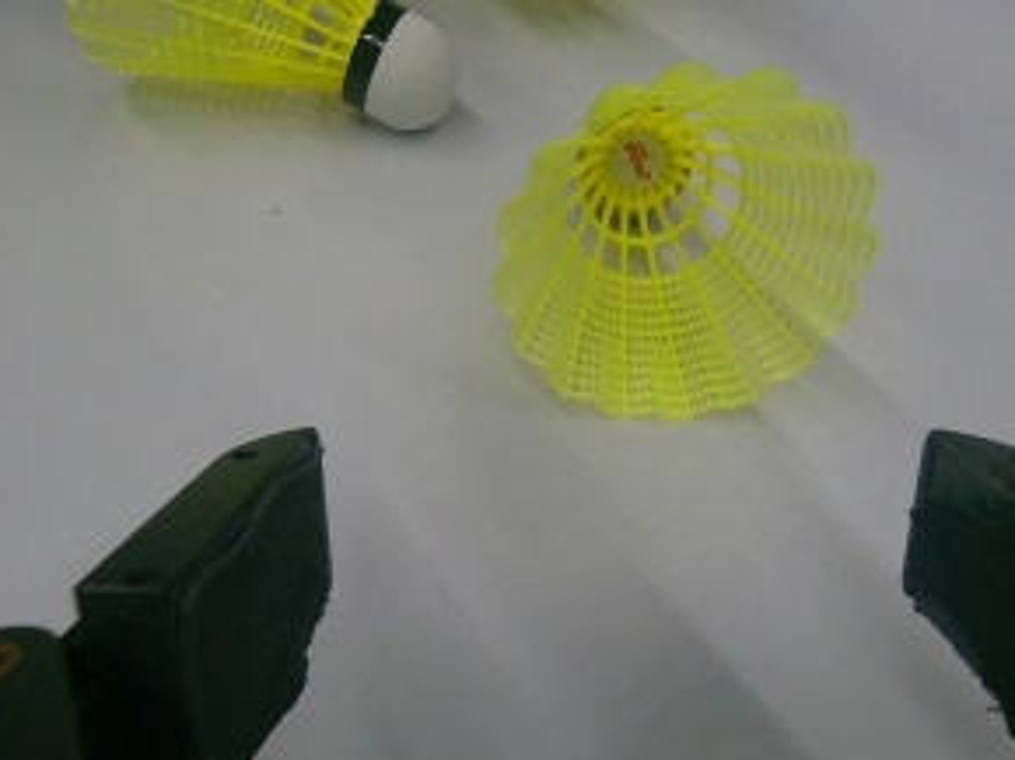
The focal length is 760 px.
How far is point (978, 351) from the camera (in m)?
0.173
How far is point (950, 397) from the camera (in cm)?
16.3
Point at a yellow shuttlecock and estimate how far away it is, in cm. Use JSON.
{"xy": [691, 239], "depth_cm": 17.0}
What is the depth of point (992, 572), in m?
0.081
